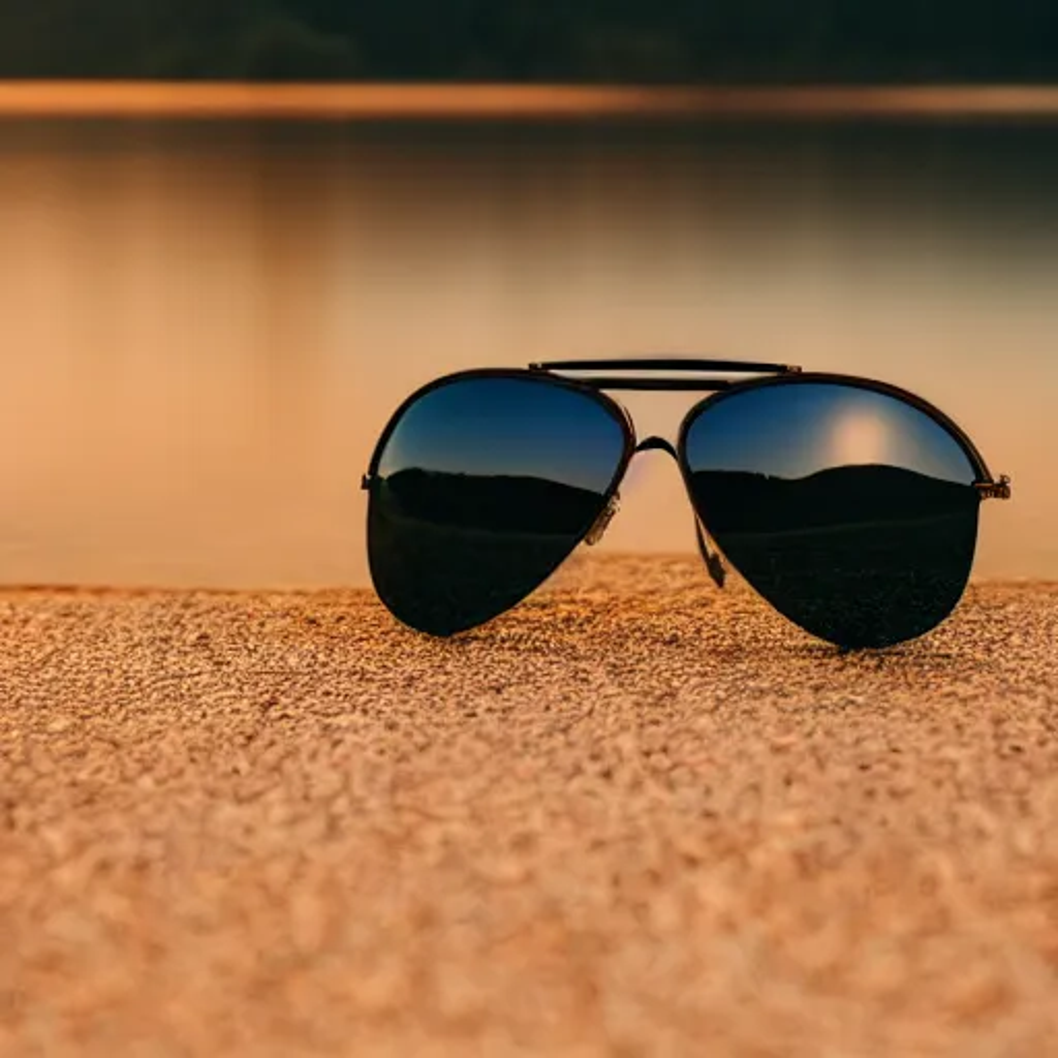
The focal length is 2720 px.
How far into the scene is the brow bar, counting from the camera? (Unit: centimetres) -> 58.8 cm, roughly.
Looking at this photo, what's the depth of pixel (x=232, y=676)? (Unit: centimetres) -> Depth: 54.4 cm.
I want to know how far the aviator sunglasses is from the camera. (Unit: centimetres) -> 56.3 cm from the camera.
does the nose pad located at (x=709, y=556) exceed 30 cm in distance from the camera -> yes
